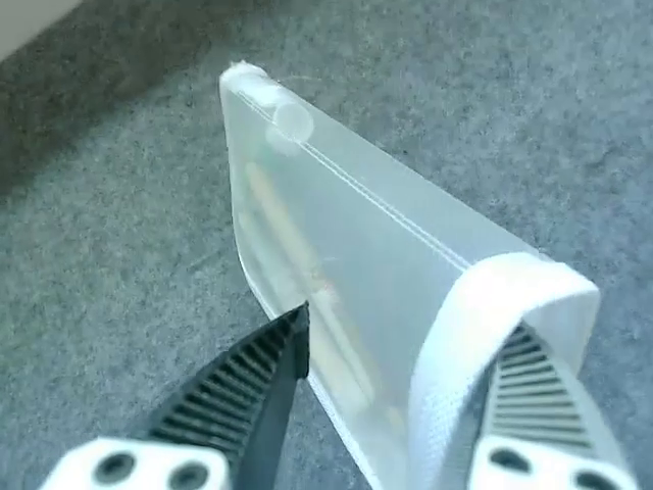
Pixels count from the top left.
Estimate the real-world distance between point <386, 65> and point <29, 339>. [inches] 12.3 inches
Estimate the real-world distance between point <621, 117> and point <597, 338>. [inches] 5.4 inches
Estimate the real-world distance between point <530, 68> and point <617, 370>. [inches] 7.6 inches
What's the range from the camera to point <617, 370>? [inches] 10.3 inches
